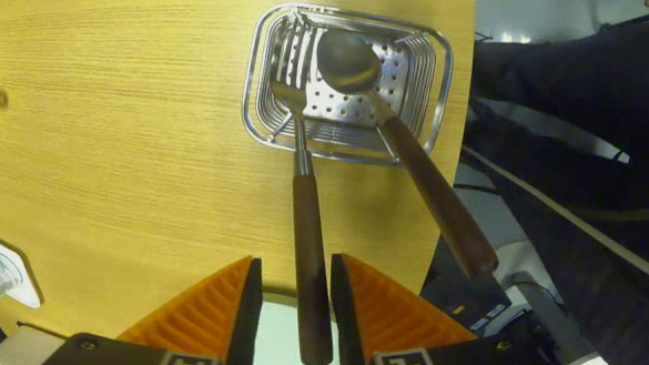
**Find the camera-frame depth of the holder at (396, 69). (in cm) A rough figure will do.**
Approximately 24 centimeters

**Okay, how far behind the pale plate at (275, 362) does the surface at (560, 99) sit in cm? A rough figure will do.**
Approximately 6 centimeters

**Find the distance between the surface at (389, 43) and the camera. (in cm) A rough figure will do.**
Approximately 23 centimeters

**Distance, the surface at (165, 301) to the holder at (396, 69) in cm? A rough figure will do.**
Approximately 34 centimeters

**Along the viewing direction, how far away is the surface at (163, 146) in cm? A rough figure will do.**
Approximately 27 centimeters

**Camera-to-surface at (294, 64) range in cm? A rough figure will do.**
Approximately 23 centimeters

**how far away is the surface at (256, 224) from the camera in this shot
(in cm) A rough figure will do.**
Approximately 30 centimeters

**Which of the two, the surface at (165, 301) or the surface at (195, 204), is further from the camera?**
The surface at (165, 301)

